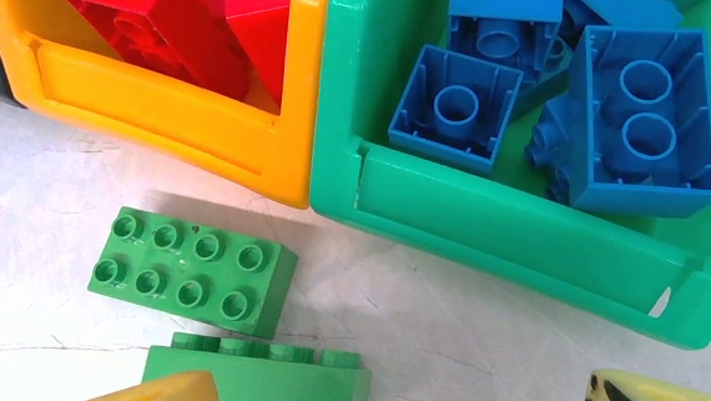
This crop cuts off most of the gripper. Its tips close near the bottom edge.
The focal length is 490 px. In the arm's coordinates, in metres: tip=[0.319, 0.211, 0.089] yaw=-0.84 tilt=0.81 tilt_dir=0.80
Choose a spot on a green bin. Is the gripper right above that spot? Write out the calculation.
Green bin: at (499, 222)
Where the gripper would land: (419, 394)
Gap right in the image: about 0.027 m
Gap up in the image: about 0.045 m
Image right, in the arm's axes = (cos(yaw), sin(yaw)) = (cos(-0.84), sin(-0.84)) = (0.667, -0.745)
Image up, in the arm's axes = (-sin(yaw), cos(yaw)) = (0.745, 0.667)
Move = gap right * image right + gap up * image up = 0.027 * (0.667, -0.745) + 0.045 * (0.745, 0.667) = (0.052, 0.010) m
Target = tip + move = (0.319, 0.211) + (0.052, 0.010) = (0.371, 0.221) m
Length of the move = sqrt(0.052^2 + 0.010^2) = 0.053 m
Lined up (within 0.02 m)? 0.053 >= 0.02, so no
